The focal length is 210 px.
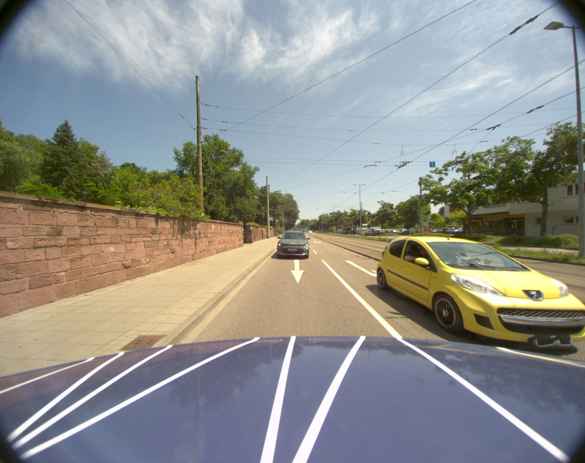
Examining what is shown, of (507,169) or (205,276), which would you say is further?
(507,169)

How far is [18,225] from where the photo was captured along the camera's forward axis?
344 cm

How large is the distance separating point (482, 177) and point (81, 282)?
3568cm

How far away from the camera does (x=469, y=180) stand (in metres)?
26.3

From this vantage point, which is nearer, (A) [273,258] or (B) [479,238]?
(A) [273,258]

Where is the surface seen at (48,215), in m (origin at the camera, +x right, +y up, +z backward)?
(-4.62, 0.35, -3.87)

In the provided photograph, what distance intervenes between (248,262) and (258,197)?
39598mm

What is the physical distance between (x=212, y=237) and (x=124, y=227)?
5.81m

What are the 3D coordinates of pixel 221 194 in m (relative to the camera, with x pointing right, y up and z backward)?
(-15.30, 8.32, -43.25)

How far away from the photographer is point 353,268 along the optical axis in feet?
30.5

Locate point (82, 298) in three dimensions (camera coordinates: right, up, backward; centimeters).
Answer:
(-454, -138, -441)

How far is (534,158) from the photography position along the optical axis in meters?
20.2

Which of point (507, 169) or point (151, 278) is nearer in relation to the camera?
point (151, 278)

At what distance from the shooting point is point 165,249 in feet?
24.0

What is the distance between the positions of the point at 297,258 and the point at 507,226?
3575cm

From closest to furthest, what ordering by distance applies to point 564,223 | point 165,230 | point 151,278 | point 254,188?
point 151,278
point 165,230
point 564,223
point 254,188

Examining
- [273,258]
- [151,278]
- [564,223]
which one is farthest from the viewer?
[564,223]

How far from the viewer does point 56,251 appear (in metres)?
3.98

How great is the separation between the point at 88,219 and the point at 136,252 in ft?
5.26

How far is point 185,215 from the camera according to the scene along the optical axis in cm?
816

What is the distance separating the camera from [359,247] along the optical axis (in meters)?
19.1

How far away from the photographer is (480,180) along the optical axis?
27.4 metres

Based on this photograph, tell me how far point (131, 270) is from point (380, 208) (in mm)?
57911
